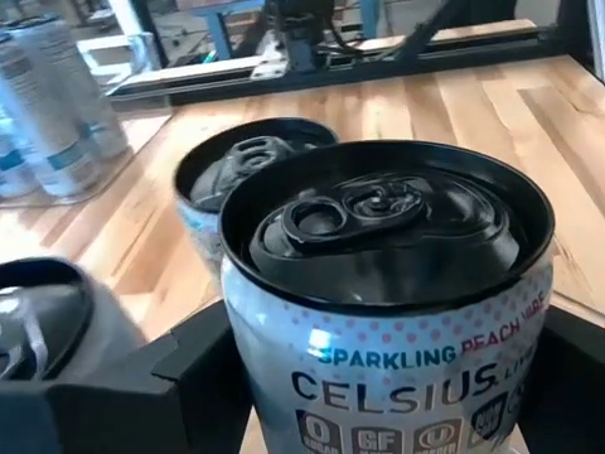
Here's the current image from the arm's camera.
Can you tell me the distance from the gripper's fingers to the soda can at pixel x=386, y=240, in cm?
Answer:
About 4.1 centimetres
